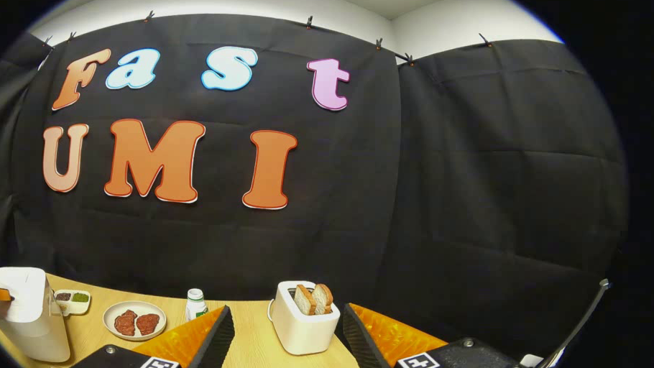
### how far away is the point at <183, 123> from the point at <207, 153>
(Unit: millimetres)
Somewhere around 151 millimetres.

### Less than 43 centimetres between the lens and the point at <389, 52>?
No.

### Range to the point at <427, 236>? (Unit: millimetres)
793 millimetres or so.

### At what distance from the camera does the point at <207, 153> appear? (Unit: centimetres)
69.2 centimetres.

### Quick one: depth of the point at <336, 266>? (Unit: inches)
Somewhere near 35.2 inches.

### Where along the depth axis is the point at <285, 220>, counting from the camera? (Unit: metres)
It's roughly 0.806 metres from the lens.

